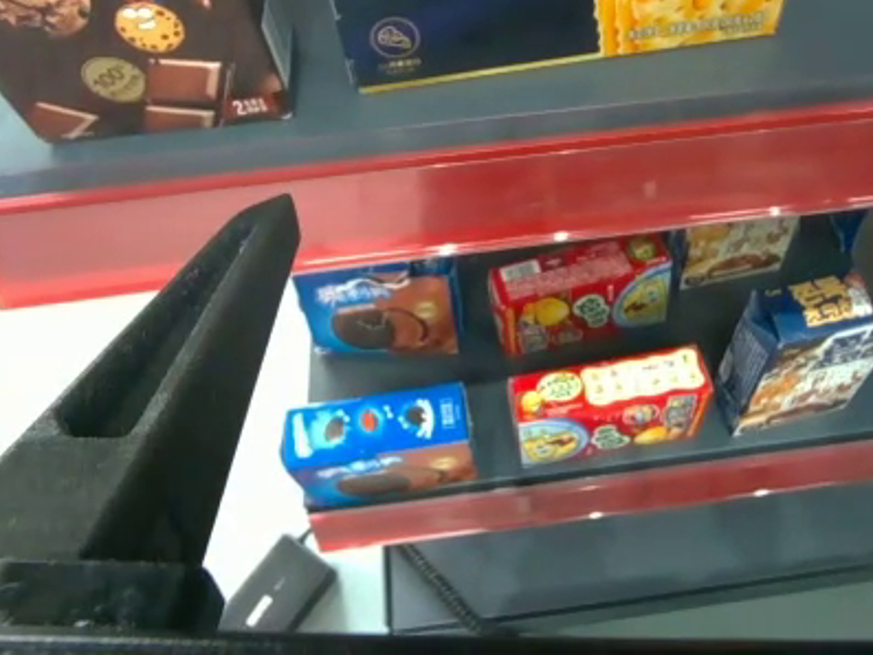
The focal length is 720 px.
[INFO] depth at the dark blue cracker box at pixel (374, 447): 48.6 cm.
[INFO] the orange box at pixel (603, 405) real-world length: 14.0 cm.
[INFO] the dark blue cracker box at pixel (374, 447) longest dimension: 12.6 cm.
